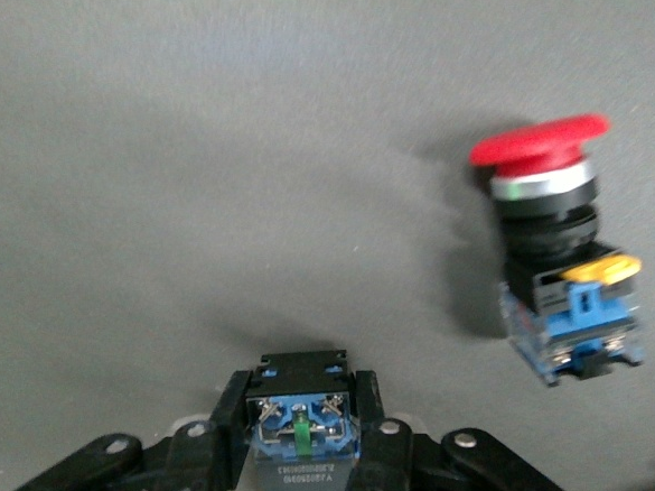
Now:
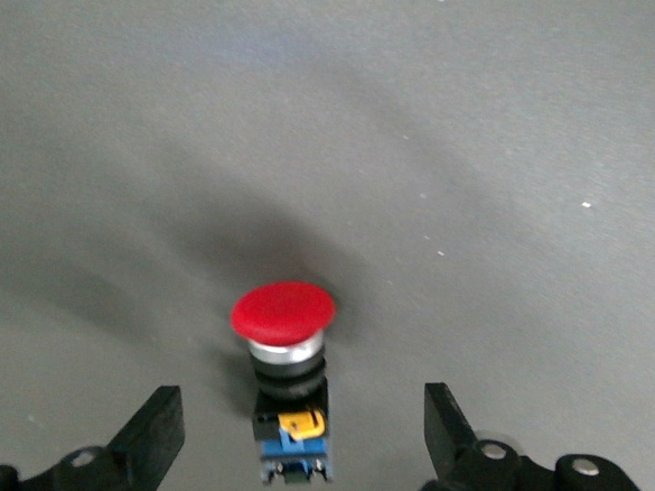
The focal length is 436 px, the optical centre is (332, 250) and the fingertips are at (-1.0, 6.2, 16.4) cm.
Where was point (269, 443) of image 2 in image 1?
[554, 320]
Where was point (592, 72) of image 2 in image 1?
out of view
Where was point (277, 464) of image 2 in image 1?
[565, 352]
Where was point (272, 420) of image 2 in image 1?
[556, 280]
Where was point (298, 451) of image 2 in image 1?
[594, 322]
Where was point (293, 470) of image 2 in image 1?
[585, 358]
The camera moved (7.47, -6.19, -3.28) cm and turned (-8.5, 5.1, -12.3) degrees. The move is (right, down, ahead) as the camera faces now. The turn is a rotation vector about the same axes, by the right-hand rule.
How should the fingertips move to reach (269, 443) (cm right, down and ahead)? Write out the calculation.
Same point in image 1: (554, 320)
Lens distortion: small
Without the rotation = (554, 320) rotated by (8.5, -5.1, 12.3) degrees = (492, 293)
Parallax in x = 492 − 269 = 223 px
Pixels from centre = 492 − 332 = 160 px
Depth = (focal length × move right − pixels from centre × move ahead) ÷ parallax = (436 × 7.47 − 160 × (-3.28)) ÷ 223 = (3256.92 − (-524.8)) ÷ 223 = 3781.72 ÷ 223 = 17.0 cm
Right of the camera = (x − centre x) × depth ÷ focal length = (269 − 332) × 17.0 ÷ 436 = -2.5 cm
Down from the camera = (y − centre y) × depth ÷ focal length = (443 − 250) × 17.0 ÷ 436 = 7.5 cm
Offset = (right, down, depth) − fingertips = (-2.5, 7.5, 17.0) − (-1.0, 6.2, 16.4) = (-1.5, 1.3, 0.6) cm
Between the fingers? maybe
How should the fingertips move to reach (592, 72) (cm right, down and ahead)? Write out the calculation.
Same point in image 1: out of view, so can't triangulate
Depth ≈ 15.3 cm
Right of the camera ≈ 9.3 cm
Down from the camera ≈ -6.3 cm
Offset = (right, down, depth) − fingertips = (9.3, -6.3, 15.3) − (-1.0, 6.2, 16.4) = (10.3, -12.5, -1.1) cm
Between the fingers? no
